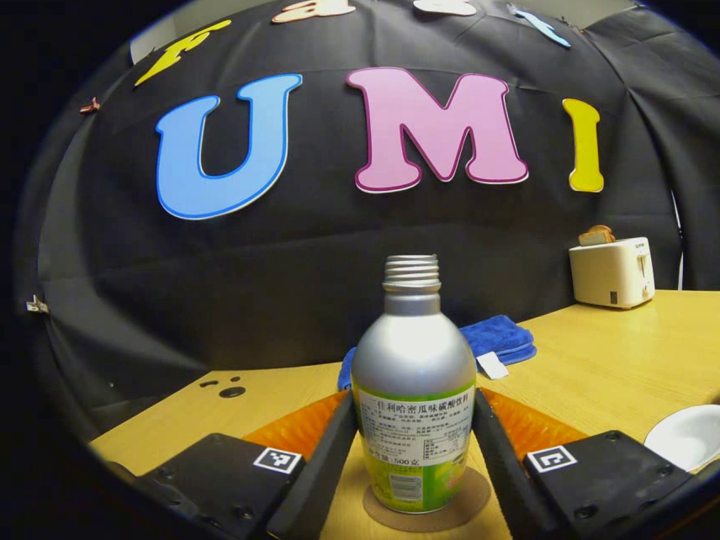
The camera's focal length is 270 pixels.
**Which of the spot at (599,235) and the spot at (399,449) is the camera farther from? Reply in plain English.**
Between the spot at (599,235) and the spot at (399,449), the greater distance from the camera belongs to the spot at (599,235).

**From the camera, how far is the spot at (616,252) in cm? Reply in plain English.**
The distance from the camera to the spot at (616,252) is 39.8 cm.

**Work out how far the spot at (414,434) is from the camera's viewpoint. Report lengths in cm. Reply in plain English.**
Looking through the camera, the spot at (414,434) is about 9.6 cm away.

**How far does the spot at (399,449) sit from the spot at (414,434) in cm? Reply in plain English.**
Measured point to point, the spot at (414,434) and the spot at (399,449) are 1.6 cm apart.

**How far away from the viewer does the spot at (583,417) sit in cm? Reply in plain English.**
The range from the camera to the spot at (583,417) is 16.6 cm.

